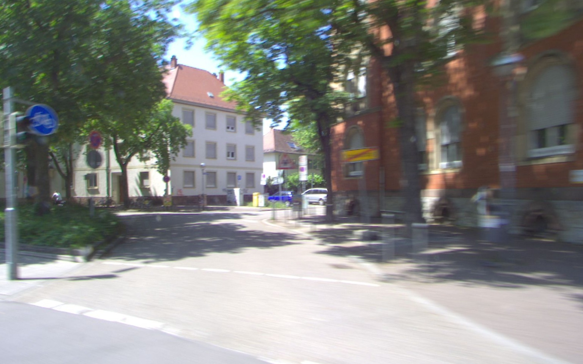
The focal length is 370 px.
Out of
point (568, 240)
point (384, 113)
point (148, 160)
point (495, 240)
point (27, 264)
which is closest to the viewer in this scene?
point (495, 240)

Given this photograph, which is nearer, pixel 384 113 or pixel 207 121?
pixel 384 113

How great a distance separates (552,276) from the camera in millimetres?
6239

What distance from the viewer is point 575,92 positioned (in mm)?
9238

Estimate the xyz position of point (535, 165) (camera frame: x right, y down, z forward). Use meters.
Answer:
(6.55, -0.41, 10.39)

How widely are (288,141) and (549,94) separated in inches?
1888

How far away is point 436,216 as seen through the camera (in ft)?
49.0

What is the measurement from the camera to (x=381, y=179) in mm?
18513

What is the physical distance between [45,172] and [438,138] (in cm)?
1496

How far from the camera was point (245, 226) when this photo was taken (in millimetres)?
16391

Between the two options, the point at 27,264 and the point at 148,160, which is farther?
the point at 148,160

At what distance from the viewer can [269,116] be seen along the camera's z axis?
805 inches

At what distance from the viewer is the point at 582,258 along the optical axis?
7.58 m

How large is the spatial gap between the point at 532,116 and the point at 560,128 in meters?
0.91

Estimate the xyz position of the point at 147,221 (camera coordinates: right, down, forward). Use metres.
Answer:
(-7.67, 2.03, 19.44)

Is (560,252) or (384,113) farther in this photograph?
(384,113)

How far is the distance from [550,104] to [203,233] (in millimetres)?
11329

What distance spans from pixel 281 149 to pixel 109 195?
2405cm

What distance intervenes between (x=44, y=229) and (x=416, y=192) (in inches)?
407

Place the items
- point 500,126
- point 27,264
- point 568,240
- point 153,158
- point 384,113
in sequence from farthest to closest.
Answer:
point 153,158 > point 384,113 > point 500,126 > point 568,240 > point 27,264

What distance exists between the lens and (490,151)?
12.2 meters

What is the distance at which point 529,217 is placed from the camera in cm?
1050

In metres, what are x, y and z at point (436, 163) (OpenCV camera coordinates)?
(5.77, -0.71, 15.27)
